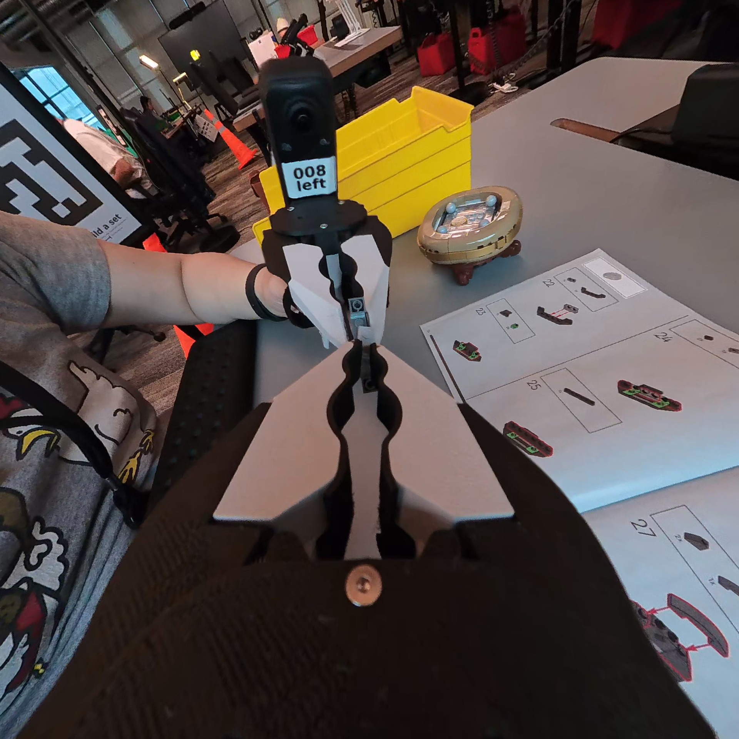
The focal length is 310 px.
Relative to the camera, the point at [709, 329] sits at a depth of 0.207 m.
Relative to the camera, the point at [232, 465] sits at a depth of 0.075 m.
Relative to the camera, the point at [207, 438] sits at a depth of 0.299 m.
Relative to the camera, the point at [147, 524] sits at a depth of 0.063 m.
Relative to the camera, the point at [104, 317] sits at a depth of 0.377 m.
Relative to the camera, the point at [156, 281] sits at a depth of 0.387 m.
